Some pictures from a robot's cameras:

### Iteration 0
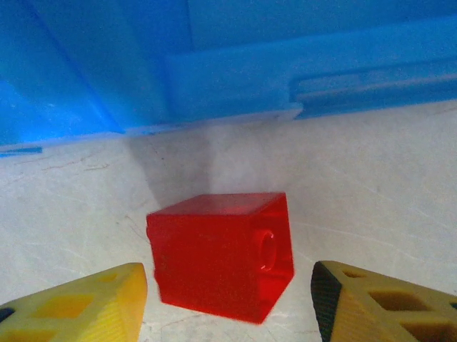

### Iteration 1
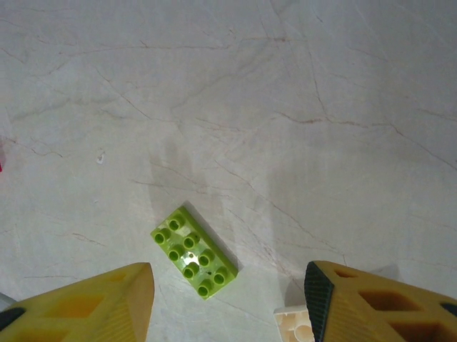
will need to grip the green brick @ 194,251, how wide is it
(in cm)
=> 3.2 cm.
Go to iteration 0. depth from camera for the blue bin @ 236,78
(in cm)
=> 5.9 cm.
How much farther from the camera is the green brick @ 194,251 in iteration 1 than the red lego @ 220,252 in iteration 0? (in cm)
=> 11.3 cm.
